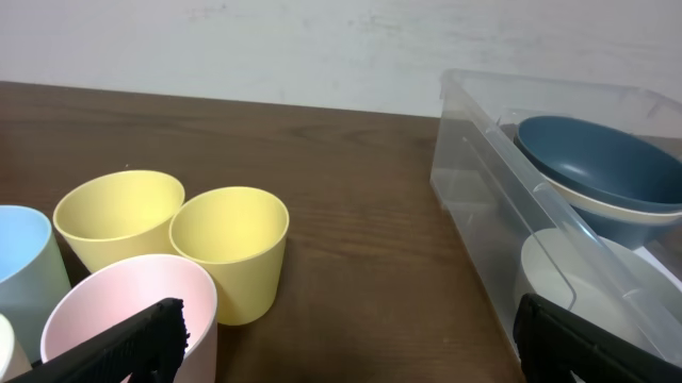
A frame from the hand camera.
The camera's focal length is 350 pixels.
Laying a cloth over one half of the frame, left or right, which half leaves the yellow cup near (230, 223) uncovered?

right

Suppose the arm on whichever side of the frame is closer handles the yellow cup. Is that the left-side arm?

yes

